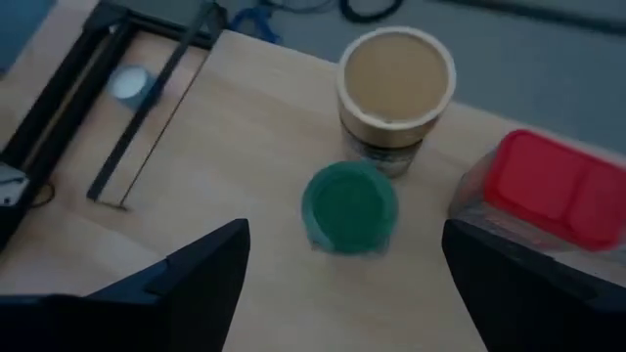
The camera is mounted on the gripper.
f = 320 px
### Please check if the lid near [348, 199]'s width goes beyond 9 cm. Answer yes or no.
no

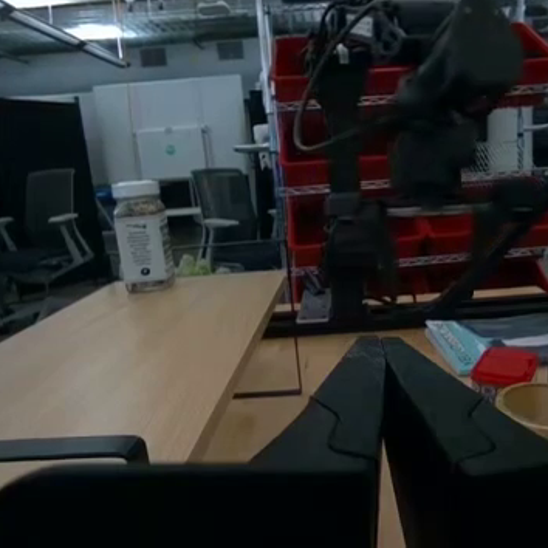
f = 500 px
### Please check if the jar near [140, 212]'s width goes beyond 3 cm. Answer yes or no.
yes

